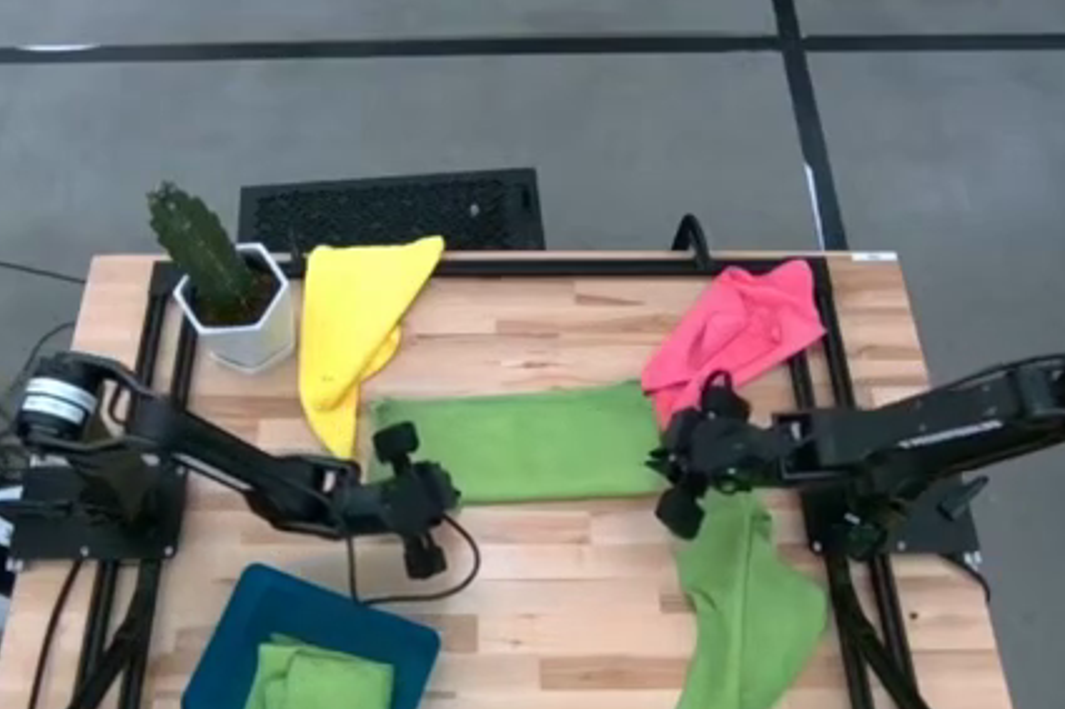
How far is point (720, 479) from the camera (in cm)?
92.0
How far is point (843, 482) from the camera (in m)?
0.811
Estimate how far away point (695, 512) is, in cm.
93.0
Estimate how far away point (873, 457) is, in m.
0.794
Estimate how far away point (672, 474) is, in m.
0.957
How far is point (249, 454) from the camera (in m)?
0.778
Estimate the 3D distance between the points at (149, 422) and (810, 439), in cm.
64.3
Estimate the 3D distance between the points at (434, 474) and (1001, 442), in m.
0.581
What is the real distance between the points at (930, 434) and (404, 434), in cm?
55.7
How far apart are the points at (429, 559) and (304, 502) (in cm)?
18.2
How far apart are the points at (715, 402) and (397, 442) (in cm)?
38.9
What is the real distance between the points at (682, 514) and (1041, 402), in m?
0.366
